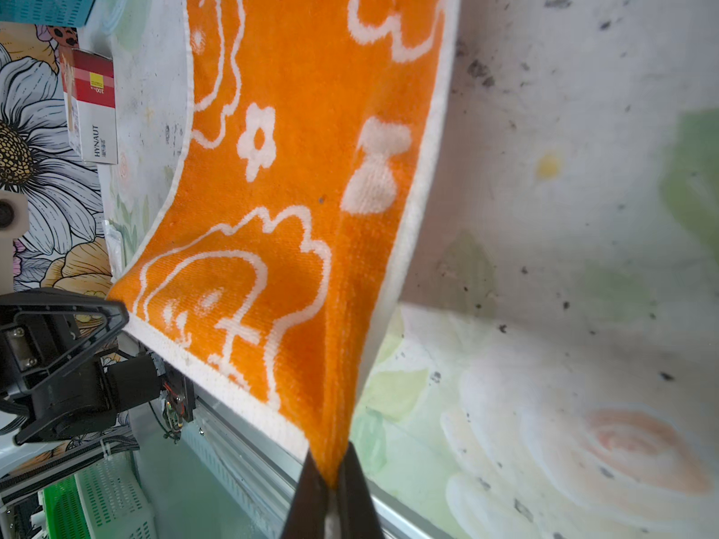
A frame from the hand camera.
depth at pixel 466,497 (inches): 6
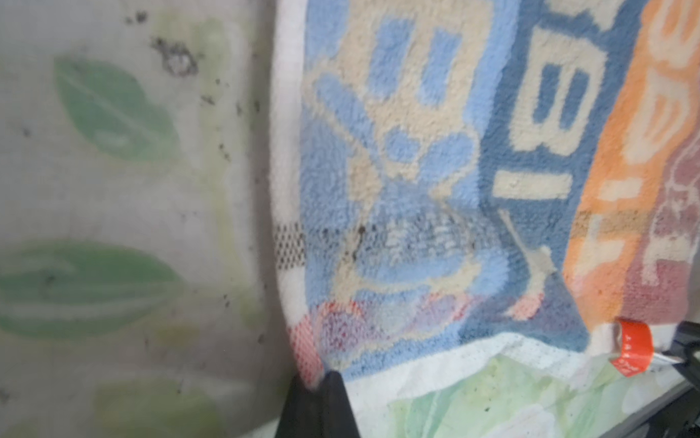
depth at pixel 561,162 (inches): 5
